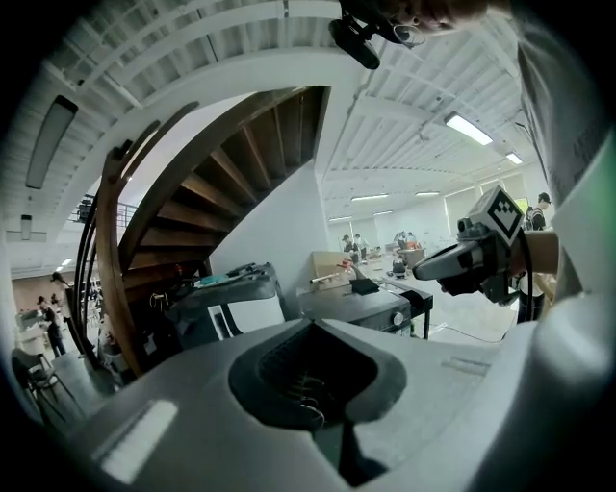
direct distance point (273,246)–point (433,190) (meters) ... 5.34
point (396,294) z-depth (meters) ... 0.76
real distance point (387,274) to point (303,115) (meters) ... 4.25
shallower of point (387,274) and point (273,246) ... point (273,246)
nearer item, point (317,207) vs point (370,280) ... point (370,280)
